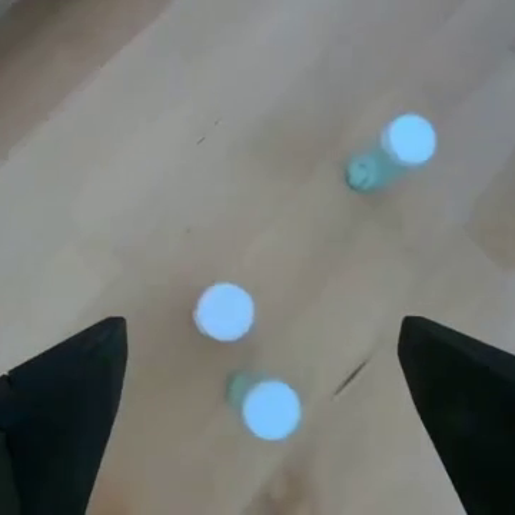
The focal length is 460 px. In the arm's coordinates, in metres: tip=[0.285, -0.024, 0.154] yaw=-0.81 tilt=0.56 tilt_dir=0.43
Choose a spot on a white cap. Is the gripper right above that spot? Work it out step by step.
White cap: at (225, 309)
Where the gripper would land: (182, 344)
Gap right in the image: about 0.012 m
Gap up in the image: about 0.016 m
Image right, in the arm's axes = (cos(yaw), sin(yaw)) = (cos(-0.81), sin(-0.81)) = (0.689, -0.724)
Image up, in the arm's axes = (-sin(yaw), cos(yaw)) = (0.724, 0.689)
Move = gap right * image right + gap up * image up = 0.012 * (0.689, -0.724) + 0.016 * (0.724, 0.689) = (0.020, 0.002) m
New position = tip + move = (0.285, -0.024) + (0.020, 0.002) = (0.305, -0.022) m
Distance to move = sqrt(0.020^2 + 0.002^2) = 0.02010 m
Lined up (within 0.02 m)? 0.02010 >= 0.02, so no
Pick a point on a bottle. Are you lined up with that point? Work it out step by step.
Bottle: at (406, 145)
Where the gripper would land: (182, 344)
Gap right in the image: about 0.106 m
Gap up in the image: about 0.100 m
Image right, in the arm's axes = (cos(yaw), sin(yaw)) = (cos(-0.81), sin(-0.81)) = (0.689, -0.724)
Image up, in the arm's axes = (-sin(yaw), cos(yaw)) = (0.724, 0.689)
Move = gap right * image right + gap up * image up = 0.106 * (0.689, -0.724) + 0.100 * (0.724, 0.689) = (0.145, -0.008) m
New position = tip + move = (0.285, -0.024) + (0.145, -0.008) = (0.430, -0.032) m
Distance to move = sqrt(0.145^2 + (-0.008)^2) = 0.145 m
Lined up (within 0.02 m)? 0.145 >= 0.02, so no
